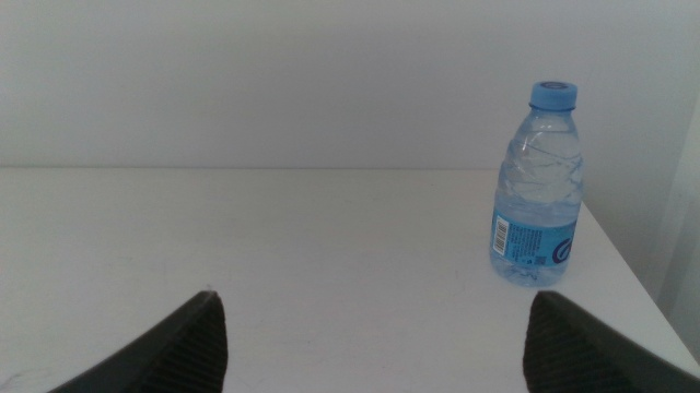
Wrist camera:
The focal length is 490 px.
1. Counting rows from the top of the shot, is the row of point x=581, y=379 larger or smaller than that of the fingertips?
Larger
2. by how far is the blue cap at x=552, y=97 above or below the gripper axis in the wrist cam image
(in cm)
Up: 1.4 cm
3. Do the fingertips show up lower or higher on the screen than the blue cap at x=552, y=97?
Lower
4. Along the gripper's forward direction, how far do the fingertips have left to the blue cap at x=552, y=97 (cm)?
About 25.6 cm
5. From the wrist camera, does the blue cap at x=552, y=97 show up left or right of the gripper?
Right
